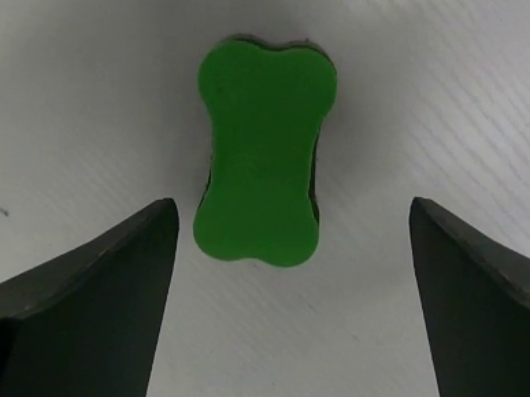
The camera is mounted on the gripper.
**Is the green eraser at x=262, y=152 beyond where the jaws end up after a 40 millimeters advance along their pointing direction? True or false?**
false

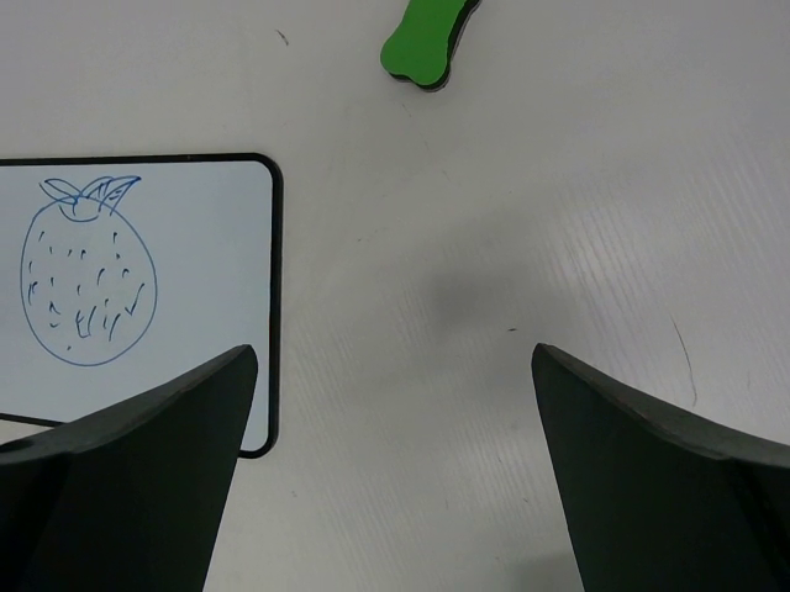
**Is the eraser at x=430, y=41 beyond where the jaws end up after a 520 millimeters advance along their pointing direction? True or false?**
false

